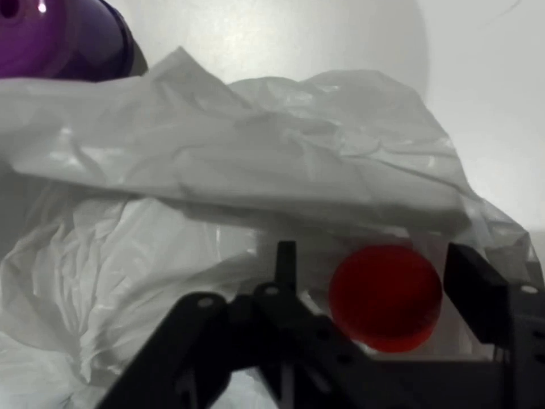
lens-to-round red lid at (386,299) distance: 6.1 inches
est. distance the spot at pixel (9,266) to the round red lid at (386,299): 6.5 inches
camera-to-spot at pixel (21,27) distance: 5.2 inches
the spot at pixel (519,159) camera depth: 7.1 inches
